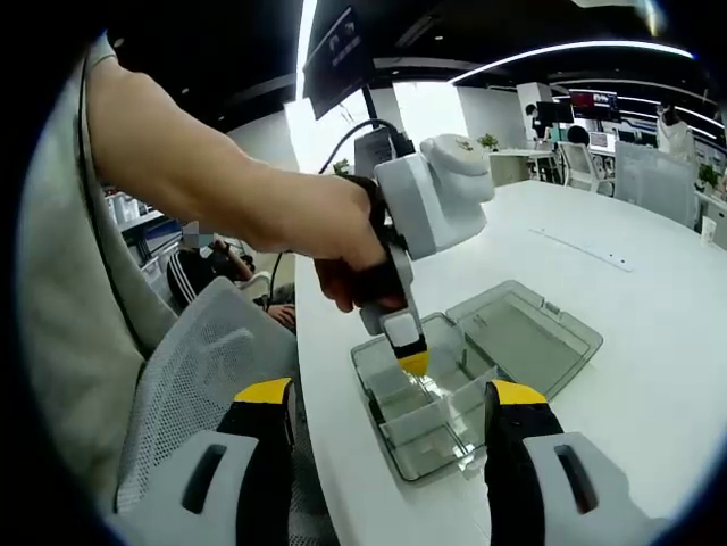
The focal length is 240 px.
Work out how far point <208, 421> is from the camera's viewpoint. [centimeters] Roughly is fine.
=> 17 cm or so.
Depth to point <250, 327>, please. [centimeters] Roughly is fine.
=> The camera is 31 cm from point <250, 327>.
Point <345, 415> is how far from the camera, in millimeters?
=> Looks like 231 mm.
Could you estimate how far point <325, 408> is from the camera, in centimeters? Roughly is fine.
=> That's 24 cm.
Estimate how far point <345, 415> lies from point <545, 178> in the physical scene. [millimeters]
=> That's roughly 4546 mm.
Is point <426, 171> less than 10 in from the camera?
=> Yes.
